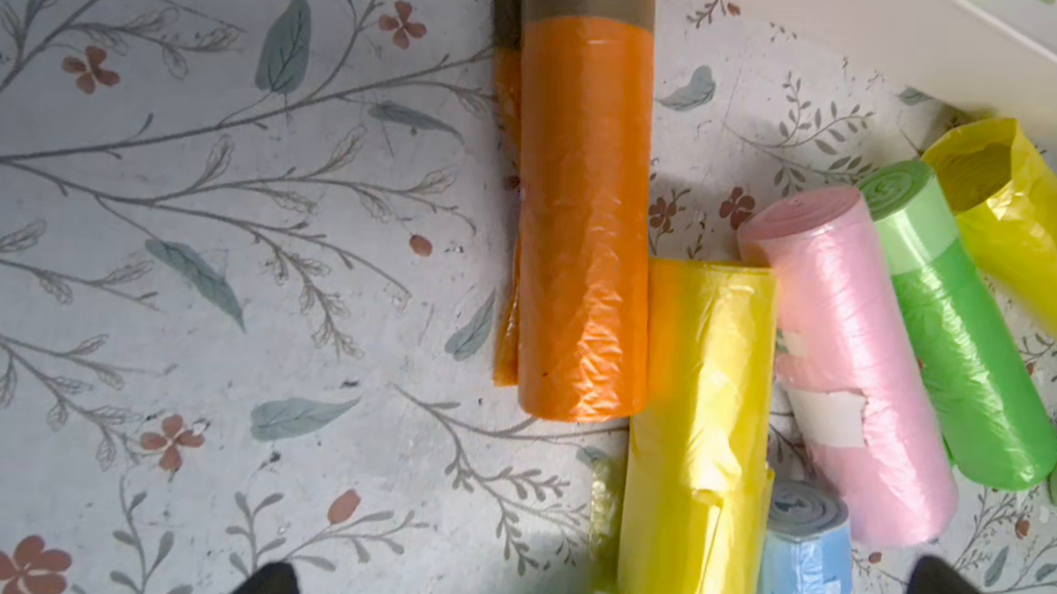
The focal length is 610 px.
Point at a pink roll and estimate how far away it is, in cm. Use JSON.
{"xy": [848, 364], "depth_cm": 22.3}
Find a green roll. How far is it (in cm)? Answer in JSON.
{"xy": [1000, 436], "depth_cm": 26.5}
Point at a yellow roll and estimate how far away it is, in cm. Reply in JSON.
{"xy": [697, 497], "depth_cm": 19.9}
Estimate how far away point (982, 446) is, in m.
0.270
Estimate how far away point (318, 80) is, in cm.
19.4
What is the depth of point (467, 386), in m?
0.215
